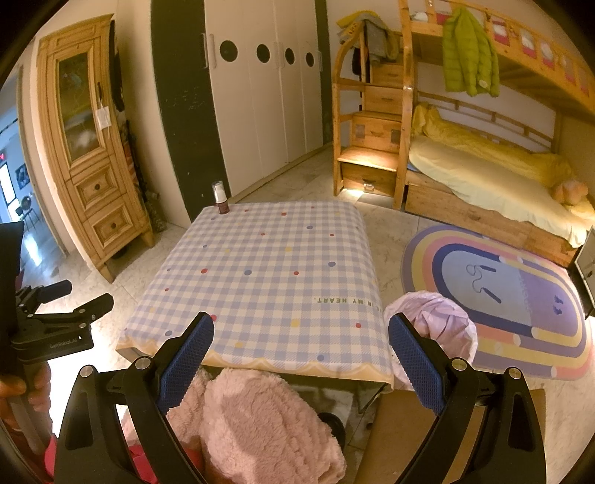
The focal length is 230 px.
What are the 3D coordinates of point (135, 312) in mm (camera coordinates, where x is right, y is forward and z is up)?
(-334, 363, -119)

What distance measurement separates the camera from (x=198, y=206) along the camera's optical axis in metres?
1.31

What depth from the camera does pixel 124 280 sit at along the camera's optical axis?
103.9cm

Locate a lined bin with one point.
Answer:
[443, 328]

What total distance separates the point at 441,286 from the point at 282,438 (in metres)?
0.93

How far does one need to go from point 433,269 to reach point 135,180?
182.7 cm

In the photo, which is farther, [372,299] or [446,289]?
[446,289]

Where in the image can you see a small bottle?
(220, 199)

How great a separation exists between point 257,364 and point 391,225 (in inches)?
46.60

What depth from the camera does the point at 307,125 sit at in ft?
6.83

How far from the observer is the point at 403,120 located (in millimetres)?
1038

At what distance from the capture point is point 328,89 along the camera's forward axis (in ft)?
7.14

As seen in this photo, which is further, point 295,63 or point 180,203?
point 295,63

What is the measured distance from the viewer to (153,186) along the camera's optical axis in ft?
4.18

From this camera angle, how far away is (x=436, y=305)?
52.5 centimetres

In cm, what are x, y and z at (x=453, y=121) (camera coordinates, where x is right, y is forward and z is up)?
(165.9, 177.8, 143.1)

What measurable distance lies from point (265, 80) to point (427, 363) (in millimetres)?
1906

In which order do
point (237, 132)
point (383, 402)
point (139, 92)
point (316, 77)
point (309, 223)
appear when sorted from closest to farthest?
1. point (383, 402)
2. point (309, 223)
3. point (139, 92)
4. point (237, 132)
5. point (316, 77)

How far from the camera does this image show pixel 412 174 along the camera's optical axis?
3.937 ft
